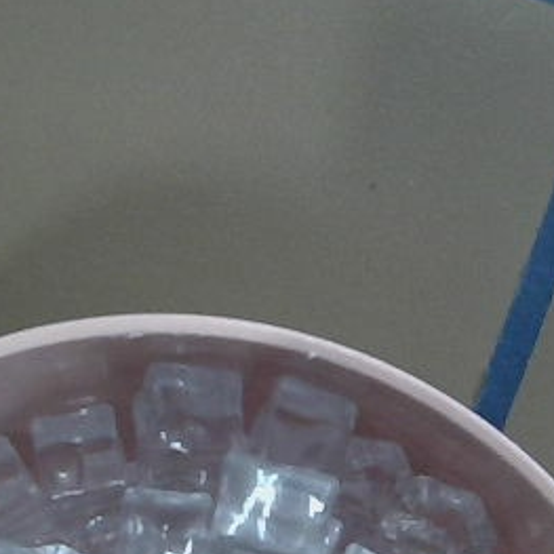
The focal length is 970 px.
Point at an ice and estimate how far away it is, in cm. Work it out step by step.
Pixel: (304, 424)
Endpoints: (260, 412), (348, 441)
Apparent span = sqrt((348 - 260)^2 + (441 - 412)^2) = 93 px
True span: about 2.1 cm
Distance from the camera = focal length * true span / apparent span = 970 * 2.1 / 93 = 21.9 cm
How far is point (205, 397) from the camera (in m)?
0.219
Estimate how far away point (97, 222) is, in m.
0.275
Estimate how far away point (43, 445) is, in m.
0.233
